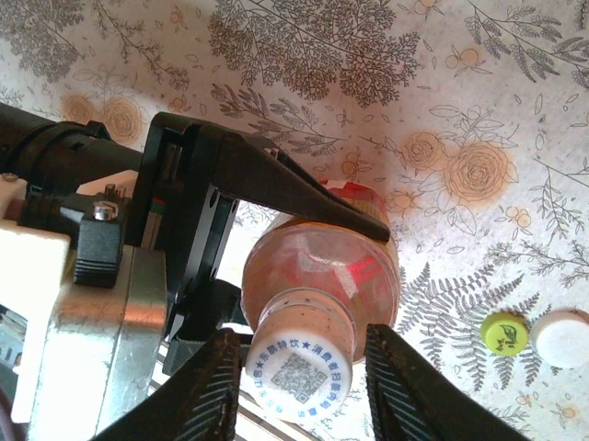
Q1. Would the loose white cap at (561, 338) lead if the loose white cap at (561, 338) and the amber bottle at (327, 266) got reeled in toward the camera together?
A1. no

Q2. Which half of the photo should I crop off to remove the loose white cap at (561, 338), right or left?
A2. right

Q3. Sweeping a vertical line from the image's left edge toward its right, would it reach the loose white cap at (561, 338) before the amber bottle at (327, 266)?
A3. no

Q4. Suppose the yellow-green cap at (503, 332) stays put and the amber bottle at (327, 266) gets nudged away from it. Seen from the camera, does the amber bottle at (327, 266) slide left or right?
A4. left

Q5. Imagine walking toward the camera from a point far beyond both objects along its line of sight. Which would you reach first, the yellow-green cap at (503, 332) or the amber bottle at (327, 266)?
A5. the yellow-green cap

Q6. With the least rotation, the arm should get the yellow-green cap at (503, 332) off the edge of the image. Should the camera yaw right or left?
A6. left

